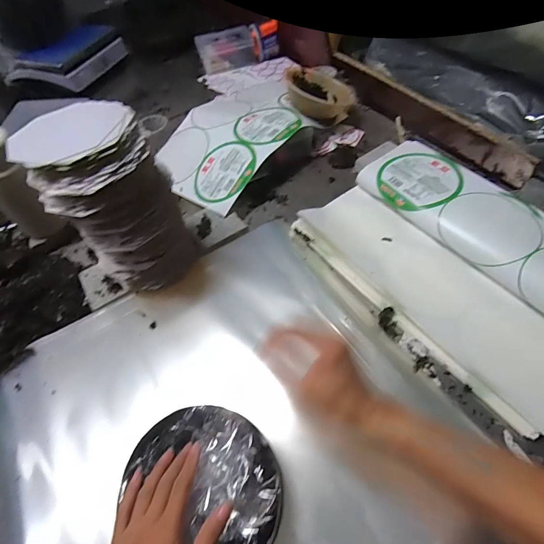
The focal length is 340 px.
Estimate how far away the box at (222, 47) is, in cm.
110.8
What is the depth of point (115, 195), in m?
0.457
